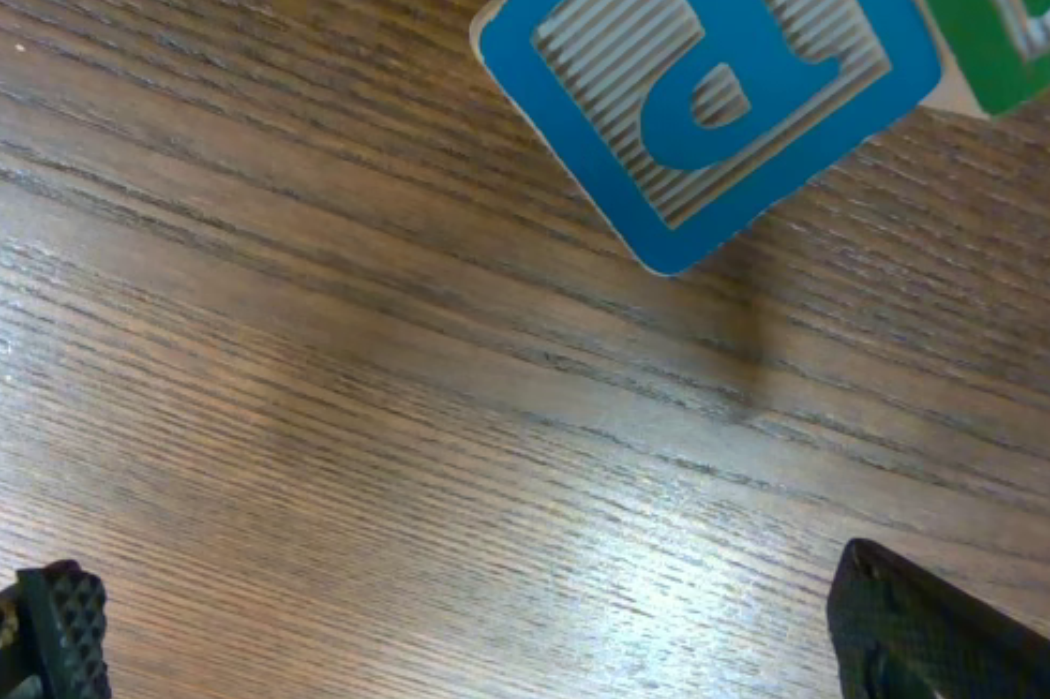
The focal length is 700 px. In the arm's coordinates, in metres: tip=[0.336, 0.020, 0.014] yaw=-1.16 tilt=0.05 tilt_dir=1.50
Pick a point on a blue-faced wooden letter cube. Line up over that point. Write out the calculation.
Blue-faced wooden letter cube: pixel (703, 78)
Spot straight below the gripper: (446, 491)
Offset right in the picture ≈ 0.023 m
Offset up in the picture ≈ 0.067 m
Picture right, in the arm's axes = (cos(yaw), sin(yaw)) = (cos(-1.16), sin(-1.16)) = (0.399, -0.917)
Picture up, in the arm's axes = (-sin(yaw), cos(yaw)) = (0.917, 0.399)
Move = offset right × picture right + offset up × picture up = 0.023 × (0.399, -0.917) + 0.067 × (0.917, 0.399) = (0.071, 0.006) m
Target = tip + move = (0.336, 0.020) + (0.071, 0.006) = (0.407, 0.026) m
Distance to move = √(0.071² + 0.006²) = 0.071 m
Lined up to begin with (within 0.02 m)? 0.071 ≥ 0.02, so no
